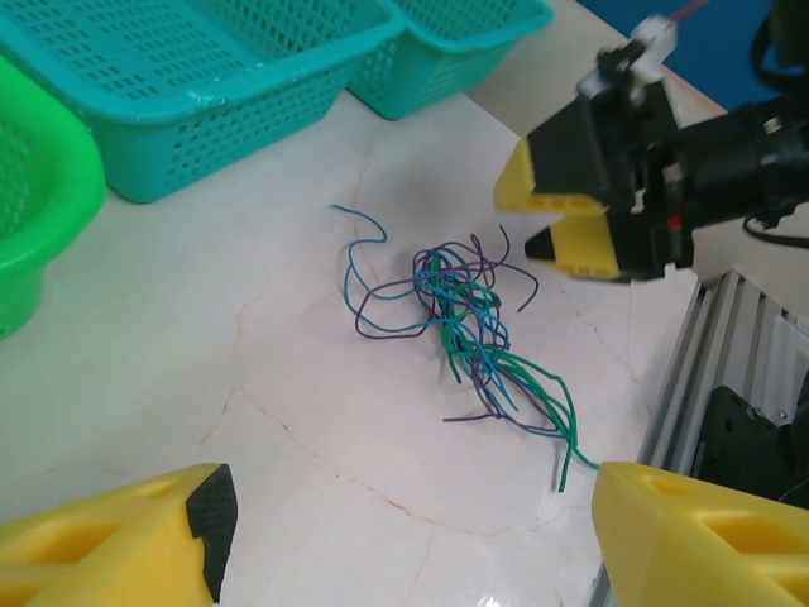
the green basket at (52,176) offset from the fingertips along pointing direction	142 millimeters
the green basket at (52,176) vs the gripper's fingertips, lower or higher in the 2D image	higher
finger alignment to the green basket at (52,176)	153 millimeters left; 30 millimeters up
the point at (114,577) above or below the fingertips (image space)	below
